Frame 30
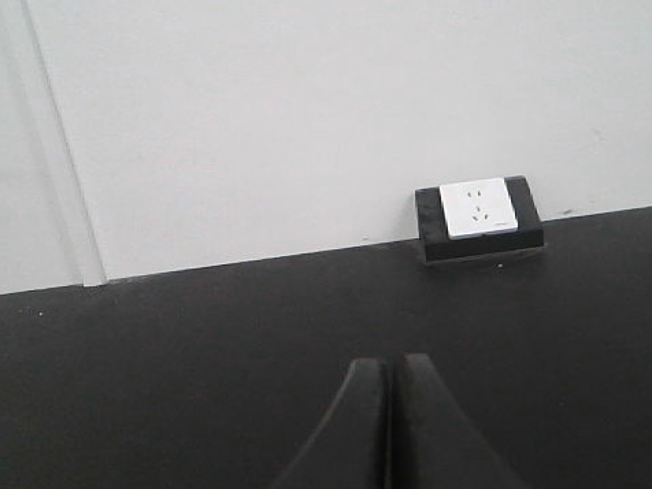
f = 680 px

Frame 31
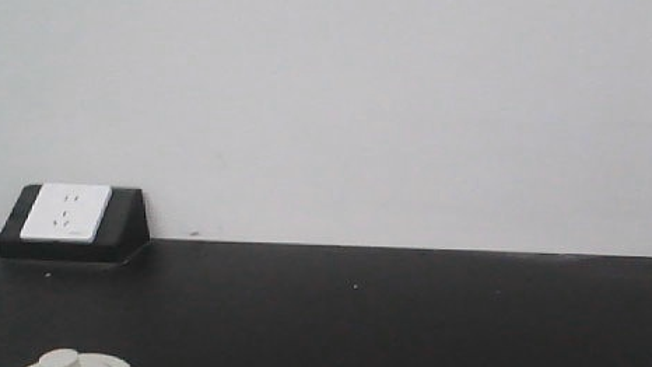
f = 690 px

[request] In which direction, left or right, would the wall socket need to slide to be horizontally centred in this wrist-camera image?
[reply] right
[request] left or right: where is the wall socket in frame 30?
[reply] right
